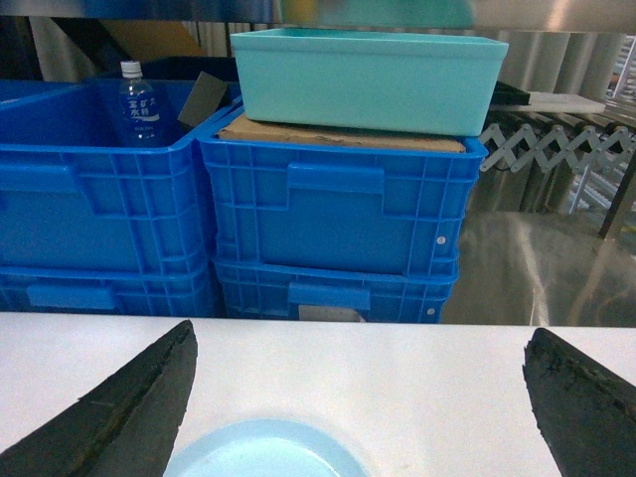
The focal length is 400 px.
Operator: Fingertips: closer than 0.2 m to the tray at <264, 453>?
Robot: nope
